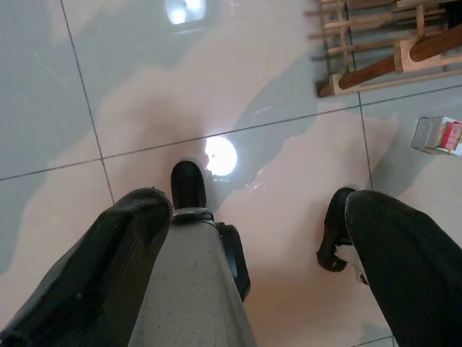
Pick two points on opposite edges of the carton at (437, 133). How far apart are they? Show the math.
True size: about 8.1 cm
Endpoints: (436, 152), (439, 115)
Apparent size = sqrt((439 - 436)^2 + (152 - 115)^2) = 37 px
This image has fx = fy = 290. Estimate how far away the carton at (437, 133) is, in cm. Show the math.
Depth = focal length * true size / apparent size = 290 * 8.1 / 37 = 63.5 cm
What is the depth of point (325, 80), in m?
0.66
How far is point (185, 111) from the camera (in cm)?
64.0
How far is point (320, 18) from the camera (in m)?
0.63
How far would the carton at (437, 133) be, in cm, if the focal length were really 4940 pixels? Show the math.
Depth = focal length * true size / apparent size = 4940 * 8.1 / 37 = 1081.5 cm
